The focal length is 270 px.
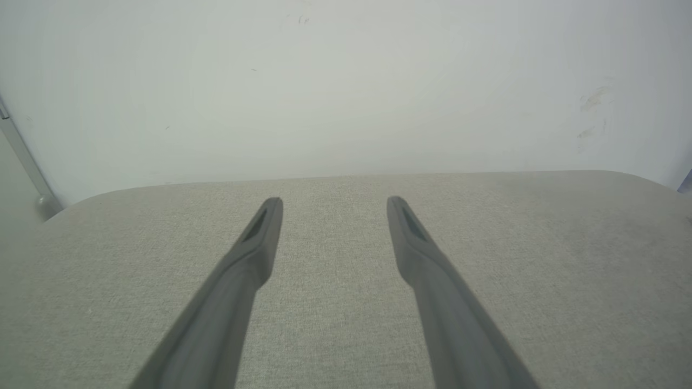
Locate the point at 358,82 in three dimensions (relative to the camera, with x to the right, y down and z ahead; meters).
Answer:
(0.032, -0.226, 0.586)

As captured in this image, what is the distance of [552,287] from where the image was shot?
0.250 meters

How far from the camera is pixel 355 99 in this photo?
1.973 ft

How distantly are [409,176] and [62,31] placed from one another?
72.8 centimetres

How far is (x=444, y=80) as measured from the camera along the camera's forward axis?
60.1 centimetres

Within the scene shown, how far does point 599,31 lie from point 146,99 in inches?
40.83

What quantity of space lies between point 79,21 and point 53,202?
0.476 m

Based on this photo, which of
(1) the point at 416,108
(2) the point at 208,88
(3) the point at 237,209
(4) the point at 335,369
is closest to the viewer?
(4) the point at 335,369

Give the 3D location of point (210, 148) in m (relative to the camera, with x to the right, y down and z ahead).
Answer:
(-0.319, -0.087, 0.630)

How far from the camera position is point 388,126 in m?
0.640

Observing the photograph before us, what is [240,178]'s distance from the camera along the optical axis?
66.9 cm

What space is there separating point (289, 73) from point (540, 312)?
0.567 m

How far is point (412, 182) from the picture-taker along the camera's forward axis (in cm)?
45.1

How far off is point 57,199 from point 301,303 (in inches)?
33.30

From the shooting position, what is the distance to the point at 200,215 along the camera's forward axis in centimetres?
35.9

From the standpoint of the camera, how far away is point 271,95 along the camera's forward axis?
1.910 feet

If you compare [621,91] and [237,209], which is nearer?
[237,209]

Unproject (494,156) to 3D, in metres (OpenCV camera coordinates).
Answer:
(0.404, -0.076, 0.707)

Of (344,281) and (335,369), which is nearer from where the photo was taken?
(335,369)

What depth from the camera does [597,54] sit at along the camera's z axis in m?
0.605

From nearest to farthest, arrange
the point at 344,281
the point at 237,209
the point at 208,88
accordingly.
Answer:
1. the point at 344,281
2. the point at 237,209
3. the point at 208,88

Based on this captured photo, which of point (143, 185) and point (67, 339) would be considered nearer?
point (67, 339)

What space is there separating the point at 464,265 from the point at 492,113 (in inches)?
20.36
